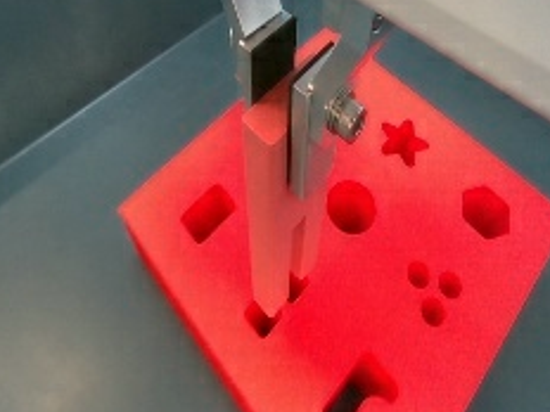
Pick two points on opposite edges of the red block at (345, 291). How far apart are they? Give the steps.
Actual size ≈ 23.0 cm
Endpoints: (233, 391), (496, 159)
Apparent size = √((496 - 233)² + (391 - 159)²) = 351 px
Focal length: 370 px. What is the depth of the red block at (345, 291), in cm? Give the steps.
Depth = focal length × actual size / apparent size = 370 × 23.0 / 351 = 24.2 cm
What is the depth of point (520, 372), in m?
0.26
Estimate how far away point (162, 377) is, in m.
0.26
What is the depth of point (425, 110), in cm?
30.0
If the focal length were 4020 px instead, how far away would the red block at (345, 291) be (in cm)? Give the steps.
Depth = focal length × actual size / apparent size = 4020 × 23.0 / 351 = 263.4 cm
